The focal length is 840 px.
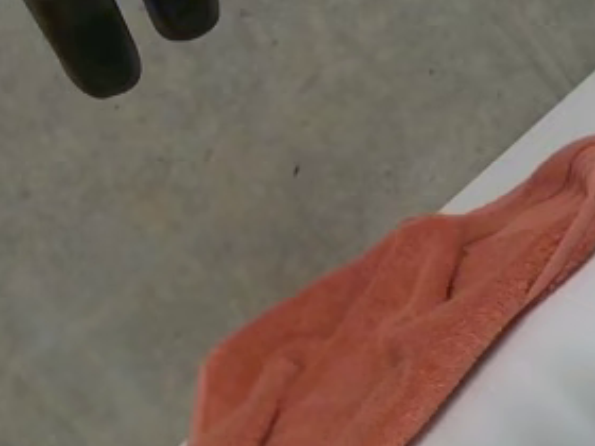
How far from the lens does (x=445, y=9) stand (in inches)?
25.62

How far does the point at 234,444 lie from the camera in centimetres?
47.0

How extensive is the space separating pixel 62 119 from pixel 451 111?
0.959 feet

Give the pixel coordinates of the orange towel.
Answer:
[366,393]

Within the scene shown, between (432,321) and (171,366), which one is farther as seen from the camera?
(171,366)

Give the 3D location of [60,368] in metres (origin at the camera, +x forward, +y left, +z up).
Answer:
(0.674, 0.180, -0.114)

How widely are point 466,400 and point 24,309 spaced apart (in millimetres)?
415

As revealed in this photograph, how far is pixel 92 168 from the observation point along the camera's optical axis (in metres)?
0.65

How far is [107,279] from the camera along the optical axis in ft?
2.18

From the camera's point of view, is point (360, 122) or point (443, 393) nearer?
point (443, 393)

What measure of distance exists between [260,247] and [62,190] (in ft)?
0.49

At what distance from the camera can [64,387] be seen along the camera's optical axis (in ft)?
2.22

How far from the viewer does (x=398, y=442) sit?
0.35 meters

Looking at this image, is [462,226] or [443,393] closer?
[443,393]

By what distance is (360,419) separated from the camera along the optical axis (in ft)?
1.23

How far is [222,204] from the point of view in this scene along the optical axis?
2.174 feet

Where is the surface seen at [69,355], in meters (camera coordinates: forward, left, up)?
(0.673, 0.173, -0.104)

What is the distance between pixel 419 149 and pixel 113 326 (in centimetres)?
27.6
